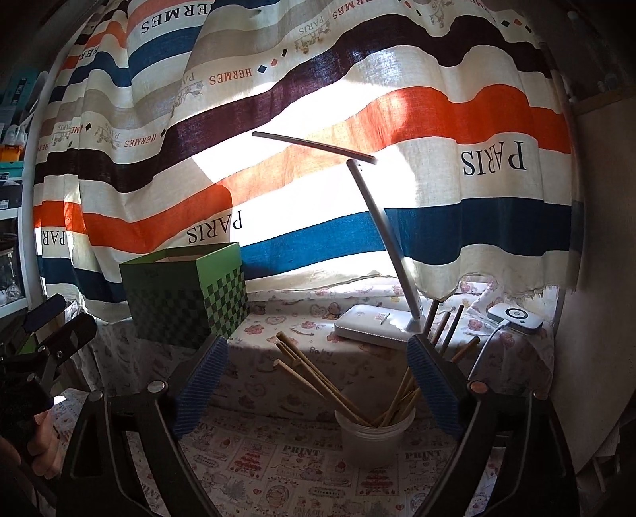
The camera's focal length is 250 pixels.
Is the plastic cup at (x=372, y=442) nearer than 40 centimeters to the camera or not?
yes
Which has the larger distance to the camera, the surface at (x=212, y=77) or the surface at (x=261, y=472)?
the surface at (x=212, y=77)
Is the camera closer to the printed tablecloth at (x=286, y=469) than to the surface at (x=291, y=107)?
yes
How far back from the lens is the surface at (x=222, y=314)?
33.1 centimeters
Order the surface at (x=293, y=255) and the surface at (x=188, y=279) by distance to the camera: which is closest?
the surface at (x=188, y=279)
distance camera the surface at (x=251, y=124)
36.8 centimeters
